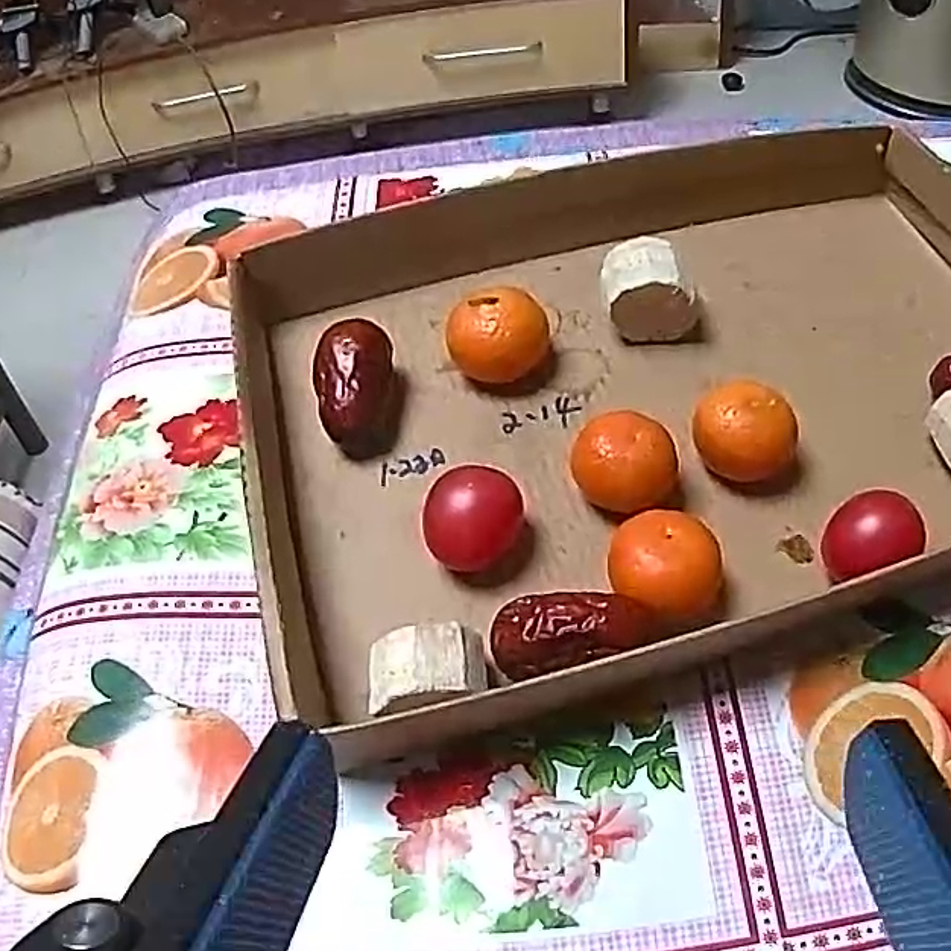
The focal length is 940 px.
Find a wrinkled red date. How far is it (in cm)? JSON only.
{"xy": [351, 357], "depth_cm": 31.0}
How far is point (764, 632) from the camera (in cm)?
25.8
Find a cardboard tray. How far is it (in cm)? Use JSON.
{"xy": [842, 262], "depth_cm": 38.3}
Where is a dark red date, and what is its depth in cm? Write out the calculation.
Pixel: (546, 632)
Edges: (487, 647), (641, 608)
Apparent size = √((641 - 487)² + (647 - 608)²) = 159 px
Actual size ≈ 4.3 cm
Distance = focal length × actual size / apparent size = 940 × 4.3 / 159 = 25.4 cm
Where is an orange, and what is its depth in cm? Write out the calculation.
Pixel: (622, 461)
Edges: (570, 472), (676, 451)
Apparent size = √((676 - 570)² + (472 - 451)²) = 108 px
Actual size ≈ 3.3 cm
Distance = focal length × actual size / apparent size = 940 × 3.3 / 108 = 28.7 cm
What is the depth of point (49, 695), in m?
0.260
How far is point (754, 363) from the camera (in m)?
0.344
